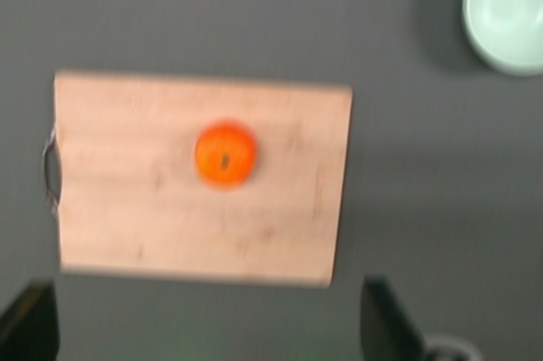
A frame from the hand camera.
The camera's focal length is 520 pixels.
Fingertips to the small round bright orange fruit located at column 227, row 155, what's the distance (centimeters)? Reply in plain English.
My estimate: 37.2 cm.

